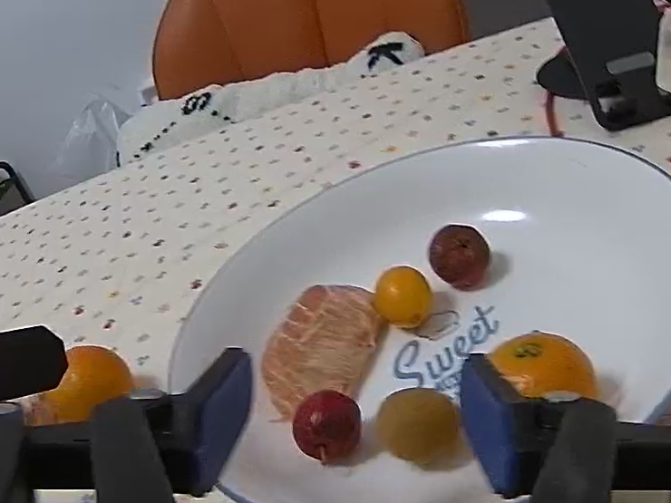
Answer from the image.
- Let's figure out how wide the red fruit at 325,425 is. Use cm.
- 2.2 cm.
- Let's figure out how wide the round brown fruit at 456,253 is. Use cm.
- 2.6 cm.
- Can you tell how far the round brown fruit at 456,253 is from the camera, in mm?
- 275 mm.
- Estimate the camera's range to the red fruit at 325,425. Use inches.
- 8.4 in.
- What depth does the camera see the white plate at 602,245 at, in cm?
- 25.7 cm.
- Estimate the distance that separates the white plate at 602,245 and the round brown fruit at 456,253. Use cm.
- 6.0 cm.
